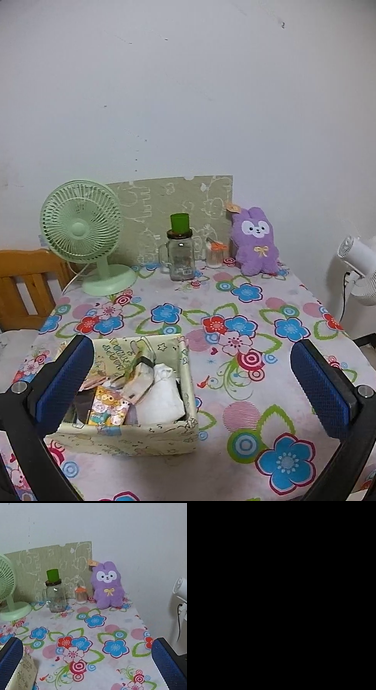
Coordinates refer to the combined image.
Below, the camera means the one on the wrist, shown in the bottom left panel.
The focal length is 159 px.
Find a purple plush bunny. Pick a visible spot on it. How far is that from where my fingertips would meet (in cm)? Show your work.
Where the fingertips would meet: pixel (88, 637), depth ≈ 12.9 cm
Purple plush bunny: pixel (108, 586), depth ≈ 68.7 cm
Ahead = object depth − fingertip depth = 68.7 − 12.9 = 55.8 cm
Right of the fingertips ≈ 9.2 cm
Down from the fingertips ≈ -6.9 cm
Total distance = √(ahead² + right² + down²) = √(55.8² + 9.2² + (-6.9)²) = 57.0 cm
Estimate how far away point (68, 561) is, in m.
0.768
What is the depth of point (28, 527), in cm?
69.2
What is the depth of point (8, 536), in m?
0.703
